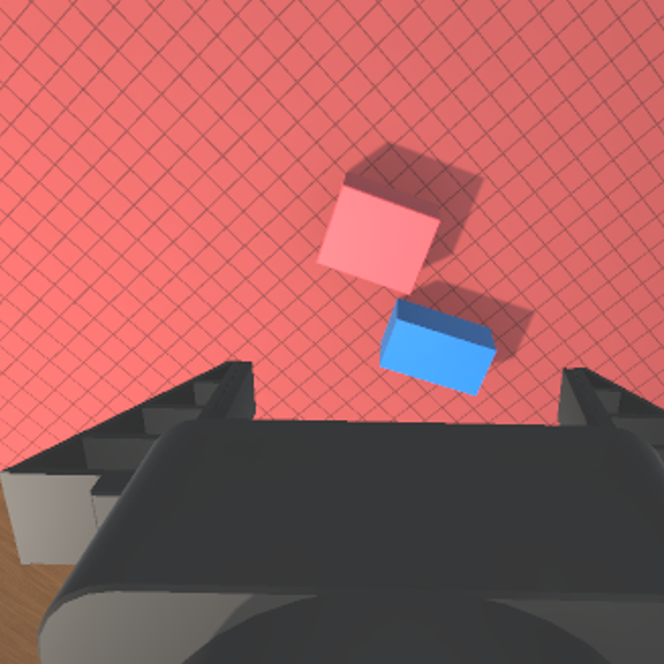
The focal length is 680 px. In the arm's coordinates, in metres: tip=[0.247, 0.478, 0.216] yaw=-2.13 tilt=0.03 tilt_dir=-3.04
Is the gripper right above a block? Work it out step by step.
Block: pixel (378, 234)
Spot straight below the gripper: (402, 163)
Error right in the picture ≈ -0.014 m
Error up in the picture ≈ -0.032 m
Picture right, in the arm's axes = (cos(yaw), sin(yaw)) = (cos(-2.13), sin(-2.13)) = (-0.531, -0.848)
Picture up, in the arm's axes = (-sin(yaw), cos(yaw)) = (0.848, -0.531)
Move = error right · picture right + error up · picture up = -0.014 · (-0.531, -0.848) + (-0.032) · (0.848, -0.531) = (-0.020, 0.029) m
Target = tip + move = (0.247, 0.478) + (-0.020, 0.029) = (0.227, 0.507) m
Length of the move = √((-0.020)² + 0.029²) = 0.035 m
Lined up (within 0.02 m)? 0.035 ≥ 0.02, so no
